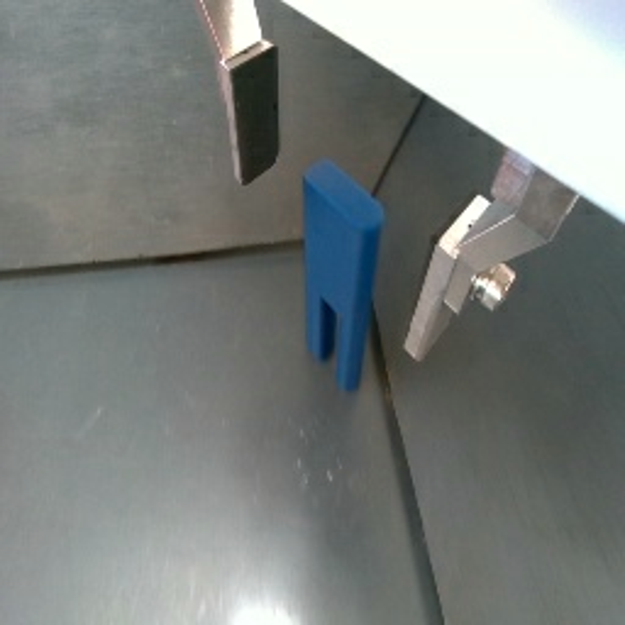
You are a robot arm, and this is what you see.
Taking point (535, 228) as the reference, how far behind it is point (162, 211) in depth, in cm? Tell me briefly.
It's 18.5 centimetres deeper.
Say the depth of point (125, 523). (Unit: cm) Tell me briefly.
Somewhere near 19.7 centimetres.
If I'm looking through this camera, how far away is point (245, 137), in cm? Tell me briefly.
Estimated at 13.9 centimetres.
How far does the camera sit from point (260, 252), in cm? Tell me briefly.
Estimated at 28.8 centimetres.
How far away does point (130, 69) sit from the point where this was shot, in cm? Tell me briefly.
Maybe 25.8 centimetres.
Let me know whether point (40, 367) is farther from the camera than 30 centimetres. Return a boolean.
false
